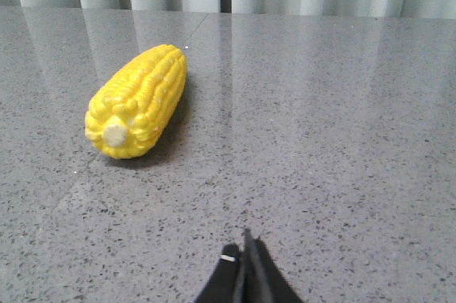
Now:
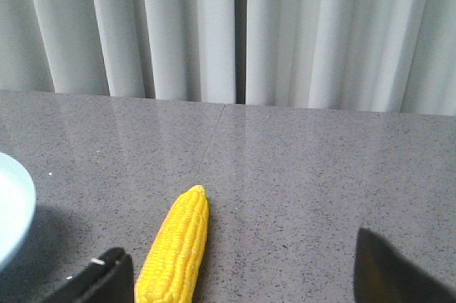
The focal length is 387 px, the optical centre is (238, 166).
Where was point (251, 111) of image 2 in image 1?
[237, 17]
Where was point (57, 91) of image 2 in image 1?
[23, 5]
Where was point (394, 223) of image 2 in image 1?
[401, 85]
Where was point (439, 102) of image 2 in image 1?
[441, 6]
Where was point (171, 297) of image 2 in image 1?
[136, 104]
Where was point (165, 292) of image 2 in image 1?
[127, 97]
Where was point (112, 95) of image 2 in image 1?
[83, 7]
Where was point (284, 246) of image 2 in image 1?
[276, 103]
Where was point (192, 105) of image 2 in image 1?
[172, 13]
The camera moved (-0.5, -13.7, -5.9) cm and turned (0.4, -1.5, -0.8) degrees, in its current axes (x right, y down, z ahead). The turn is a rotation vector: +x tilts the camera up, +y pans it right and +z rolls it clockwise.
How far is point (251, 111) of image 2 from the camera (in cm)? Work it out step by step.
Match in image 1: (237, 17)
Lens distortion: small
Without the rotation = (237, 17) rotated by (-0.4, 1.5, 0.8) degrees = (249, 20)
Disparity in y = 20 - 111 = -91 px
Pixels from centre = 20 - 166 = -146 px
Depth = (focal length · move down - pixels from centre · move ahead) / disparity = (387 · (-13.7) - (-146) · (-5.9)) / (-91) = (-5301.9 - 861.4) / (-91) = -6163.3 / (-91) = 67.7 cm
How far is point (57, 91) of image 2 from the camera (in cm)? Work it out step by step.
Match in image 1: (23, 5)
Lens distortion: small
Without the rotation = (23, 5) rotated by (-0.4, 1.5, 0.8) degrees = (39, 8)
Disparity in y = 8 - 91 = -83 px
Pixels from centre = 8 - 166 = -158 px
Depth = (focal length · move down - pixels from centre · move ahead) / disparity = (387 · (-13.7) - (-158) · (-5.9)) / (-83) = (-5301.9 - 932.2) / (-83) = -6234.1 / (-83) = 75.1 cm
